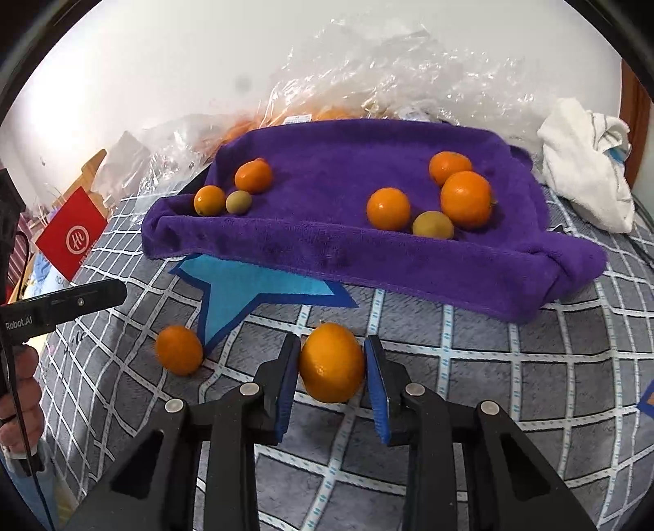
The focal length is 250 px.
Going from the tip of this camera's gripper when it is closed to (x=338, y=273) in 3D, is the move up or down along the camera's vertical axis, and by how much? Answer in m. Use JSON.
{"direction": "up", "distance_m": 0.039}

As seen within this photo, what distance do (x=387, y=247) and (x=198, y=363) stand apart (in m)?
0.132

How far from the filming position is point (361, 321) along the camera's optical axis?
143mm

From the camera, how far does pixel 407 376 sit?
0.086 meters

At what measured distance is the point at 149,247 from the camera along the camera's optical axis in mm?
209

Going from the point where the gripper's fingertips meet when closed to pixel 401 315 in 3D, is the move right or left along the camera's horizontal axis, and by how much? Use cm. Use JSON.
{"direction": "right", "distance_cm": 3.8}

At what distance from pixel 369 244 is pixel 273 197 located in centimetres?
13.8

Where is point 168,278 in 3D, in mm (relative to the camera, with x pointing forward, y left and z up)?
(198, 152, 0)

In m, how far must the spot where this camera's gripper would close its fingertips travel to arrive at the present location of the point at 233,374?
0.063

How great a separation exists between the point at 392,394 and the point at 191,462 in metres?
0.068

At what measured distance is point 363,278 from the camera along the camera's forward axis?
0.152 metres

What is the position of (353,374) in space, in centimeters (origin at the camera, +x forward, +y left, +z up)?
(10.1, -0.9, -4.0)

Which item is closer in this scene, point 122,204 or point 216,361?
point 216,361

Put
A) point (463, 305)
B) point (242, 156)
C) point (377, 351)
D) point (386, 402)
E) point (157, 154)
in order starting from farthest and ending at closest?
point (157, 154), point (242, 156), point (463, 305), point (377, 351), point (386, 402)

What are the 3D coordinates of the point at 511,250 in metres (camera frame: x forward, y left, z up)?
(0.109, -0.095, 0.015)

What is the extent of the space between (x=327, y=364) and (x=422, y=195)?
0.165m

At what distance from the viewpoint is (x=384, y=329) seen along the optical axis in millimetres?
137

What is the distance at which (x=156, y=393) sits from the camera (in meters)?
0.128

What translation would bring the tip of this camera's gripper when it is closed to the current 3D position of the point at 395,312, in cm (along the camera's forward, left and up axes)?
(1.2, -3.5, 1.7)

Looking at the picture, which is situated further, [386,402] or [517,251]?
[517,251]

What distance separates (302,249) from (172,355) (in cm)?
10.5

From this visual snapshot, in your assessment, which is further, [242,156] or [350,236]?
[242,156]

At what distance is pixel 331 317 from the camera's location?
0.486ft

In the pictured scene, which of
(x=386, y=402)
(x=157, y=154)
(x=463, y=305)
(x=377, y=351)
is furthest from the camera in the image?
(x=157, y=154)

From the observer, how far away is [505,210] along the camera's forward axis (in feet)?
0.522

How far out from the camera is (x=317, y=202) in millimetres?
214

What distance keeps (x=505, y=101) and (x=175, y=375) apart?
1.599 ft
